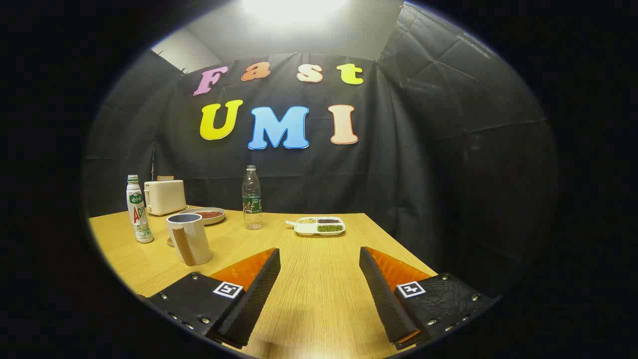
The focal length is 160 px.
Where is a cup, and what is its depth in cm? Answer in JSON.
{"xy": [189, 231], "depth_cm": 21.4}
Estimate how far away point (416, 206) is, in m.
0.69
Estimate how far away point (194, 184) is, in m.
0.79
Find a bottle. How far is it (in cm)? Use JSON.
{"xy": [251, 187], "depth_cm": 46.9}
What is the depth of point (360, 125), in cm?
85.5
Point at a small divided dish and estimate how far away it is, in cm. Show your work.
Position in the image: (304, 228)
Endpoints: (293, 226), (345, 226)
Span in pixels = 345 - 293 = 52 px
Physical span ≈ 15.0 cm
Depth = focal length × physical span / span in pixels = 160 × 15.0 / 52 = 46.2 cm
